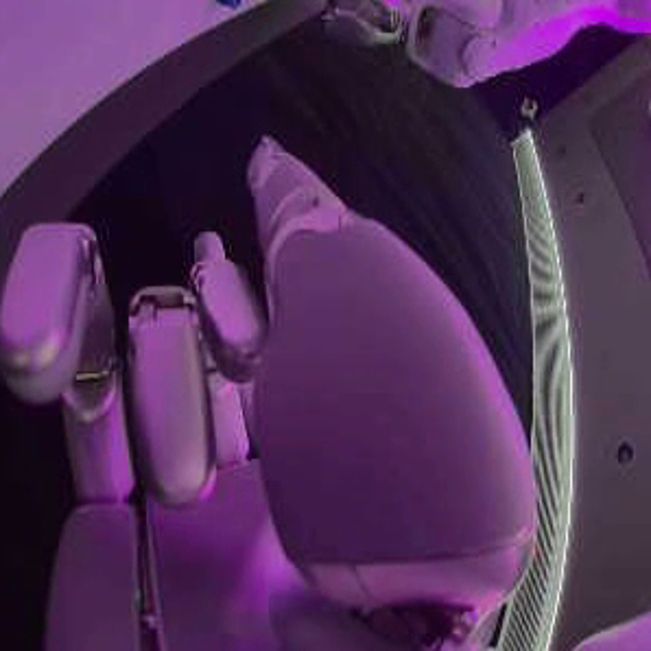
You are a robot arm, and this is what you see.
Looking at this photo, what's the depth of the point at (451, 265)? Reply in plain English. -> Estimated at 4.0 feet.
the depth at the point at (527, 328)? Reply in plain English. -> Depth: 5.3 feet.
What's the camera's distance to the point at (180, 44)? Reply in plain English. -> Maybe 0.6 feet.
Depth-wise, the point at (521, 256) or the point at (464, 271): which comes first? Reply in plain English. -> The point at (464, 271) is closer.
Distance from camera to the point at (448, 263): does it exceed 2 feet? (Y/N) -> Y.
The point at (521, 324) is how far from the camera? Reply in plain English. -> Depth: 5.2 feet.
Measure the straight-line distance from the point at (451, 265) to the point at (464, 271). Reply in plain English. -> Roughly 0.3 feet in a straight line.
